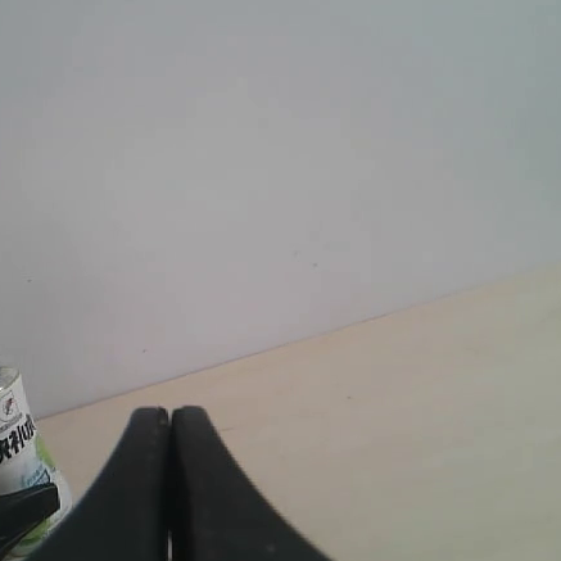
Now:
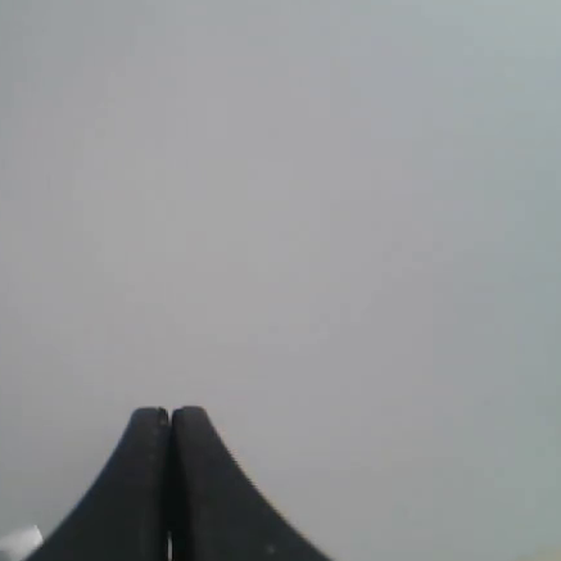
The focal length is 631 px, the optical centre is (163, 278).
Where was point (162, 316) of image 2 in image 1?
[76, 59]
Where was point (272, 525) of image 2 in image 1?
on the gripper
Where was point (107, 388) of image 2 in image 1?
[18, 142]
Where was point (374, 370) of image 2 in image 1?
[301, 121]
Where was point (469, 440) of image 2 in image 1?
[386, 191]
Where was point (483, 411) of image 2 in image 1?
[404, 162]
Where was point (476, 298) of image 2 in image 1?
[415, 40]
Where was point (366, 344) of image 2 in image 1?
[296, 92]
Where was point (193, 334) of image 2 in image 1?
[111, 81]
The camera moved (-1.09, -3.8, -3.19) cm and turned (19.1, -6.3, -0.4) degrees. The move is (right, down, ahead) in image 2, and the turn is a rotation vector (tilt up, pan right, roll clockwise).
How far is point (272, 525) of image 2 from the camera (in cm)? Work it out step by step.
Same point in image 1: it moves with the camera, so can't triangulate
Depth by eye ≈ 7.8 cm
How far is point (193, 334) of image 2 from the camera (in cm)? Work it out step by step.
Same point in image 1: (111, 81)
Lens distortion: small
Corrected for the turn = (111, 81) rotated by (-19.1, 6.3, 0.4) degrees = (183, 298)
Parallax in y = 298 - 334 = -36 px
Pixels from centre = 298 - 278 = 20 px
Depth = (focal length * move down - pixels from centre * move ahead) / parallax = (631 * (-3.8) - 20 * (-3.19)) / (-36) = (-2397.8 - (-63.8)) / (-36) = -2334 / (-36) = 64.8 cm
